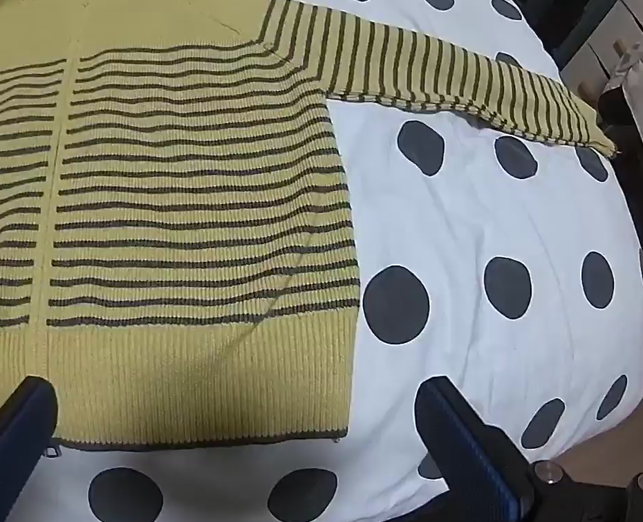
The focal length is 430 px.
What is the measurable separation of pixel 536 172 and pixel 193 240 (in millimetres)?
399

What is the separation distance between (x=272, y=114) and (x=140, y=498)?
1.162ft

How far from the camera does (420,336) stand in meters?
0.343

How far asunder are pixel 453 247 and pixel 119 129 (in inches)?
12.77

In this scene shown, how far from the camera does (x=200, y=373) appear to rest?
28.6cm

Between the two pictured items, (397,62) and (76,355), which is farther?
(397,62)

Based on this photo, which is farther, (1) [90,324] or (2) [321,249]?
(2) [321,249]

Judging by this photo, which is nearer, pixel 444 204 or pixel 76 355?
pixel 76 355

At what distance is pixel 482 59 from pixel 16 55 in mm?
559

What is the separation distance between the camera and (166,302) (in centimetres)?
29.7

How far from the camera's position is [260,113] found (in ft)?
1.252

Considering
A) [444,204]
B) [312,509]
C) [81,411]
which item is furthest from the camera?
[444,204]

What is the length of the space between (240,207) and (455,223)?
203 mm

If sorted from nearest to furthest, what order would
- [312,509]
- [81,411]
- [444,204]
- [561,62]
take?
1. [81,411]
2. [312,509]
3. [444,204]
4. [561,62]

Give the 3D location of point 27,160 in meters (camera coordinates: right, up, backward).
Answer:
(-0.260, 0.093, -0.308)

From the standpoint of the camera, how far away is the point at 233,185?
350 millimetres

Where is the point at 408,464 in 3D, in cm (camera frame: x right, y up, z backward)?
(8.2, -17.4, -33.5)

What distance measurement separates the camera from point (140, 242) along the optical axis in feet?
1.017

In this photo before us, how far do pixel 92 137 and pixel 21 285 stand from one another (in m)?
0.149

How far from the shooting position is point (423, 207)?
38.8 cm

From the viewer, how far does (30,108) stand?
32.3 centimetres

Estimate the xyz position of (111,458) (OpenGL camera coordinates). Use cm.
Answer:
(-15.0, -15.0, -26.5)

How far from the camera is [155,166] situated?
1.117ft
